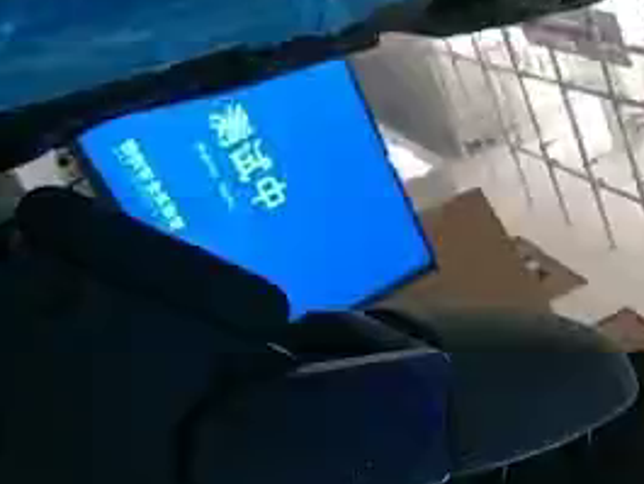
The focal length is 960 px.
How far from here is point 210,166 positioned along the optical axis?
1.065 metres

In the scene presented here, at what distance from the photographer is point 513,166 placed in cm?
564.0

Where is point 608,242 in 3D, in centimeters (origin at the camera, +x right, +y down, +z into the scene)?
(154.6, 0.0, 500.6)

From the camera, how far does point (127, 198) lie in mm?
1041

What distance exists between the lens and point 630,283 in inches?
180.28

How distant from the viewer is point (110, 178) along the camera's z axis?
1.033m

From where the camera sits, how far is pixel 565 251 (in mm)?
5020

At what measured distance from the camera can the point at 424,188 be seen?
18.234 ft

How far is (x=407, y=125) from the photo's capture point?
18.110 feet

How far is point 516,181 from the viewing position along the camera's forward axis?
5581mm
